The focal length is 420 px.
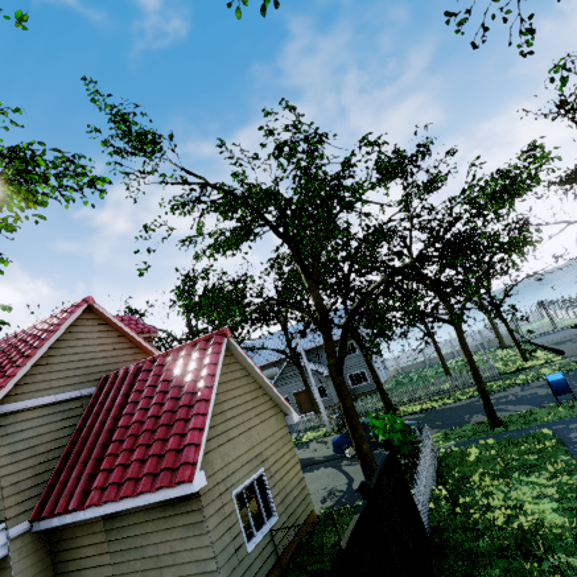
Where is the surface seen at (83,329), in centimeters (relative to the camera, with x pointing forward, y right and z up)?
(1479, -743, -145)

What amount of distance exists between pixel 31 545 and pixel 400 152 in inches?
715

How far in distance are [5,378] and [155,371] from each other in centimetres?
413

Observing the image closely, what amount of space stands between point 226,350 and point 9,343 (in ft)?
27.1

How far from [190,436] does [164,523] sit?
6.68ft

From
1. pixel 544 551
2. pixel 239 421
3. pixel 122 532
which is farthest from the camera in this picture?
pixel 239 421

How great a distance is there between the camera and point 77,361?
1408cm

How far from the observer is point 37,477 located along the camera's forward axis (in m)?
11.6

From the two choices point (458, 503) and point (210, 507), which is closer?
point (210, 507)

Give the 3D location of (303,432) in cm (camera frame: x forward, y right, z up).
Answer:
(3548, 96, -1147)

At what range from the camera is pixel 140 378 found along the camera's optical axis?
13.4 metres

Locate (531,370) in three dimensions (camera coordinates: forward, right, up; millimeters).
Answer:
(30620, 16118, -5330)

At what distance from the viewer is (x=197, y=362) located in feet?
41.1

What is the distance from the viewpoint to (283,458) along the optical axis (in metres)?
14.3

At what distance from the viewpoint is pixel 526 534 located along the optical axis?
33.2 ft

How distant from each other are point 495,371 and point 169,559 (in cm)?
2976

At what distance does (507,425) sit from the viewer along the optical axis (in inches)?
769

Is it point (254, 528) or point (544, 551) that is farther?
point (254, 528)

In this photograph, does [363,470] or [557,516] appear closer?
[557,516]

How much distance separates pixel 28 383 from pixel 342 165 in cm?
1117

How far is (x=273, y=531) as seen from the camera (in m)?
12.3

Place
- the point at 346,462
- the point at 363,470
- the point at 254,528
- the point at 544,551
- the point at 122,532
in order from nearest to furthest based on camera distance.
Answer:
the point at 544,551, the point at 122,532, the point at 254,528, the point at 363,470, the point at 346,462

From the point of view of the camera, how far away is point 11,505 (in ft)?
35.1
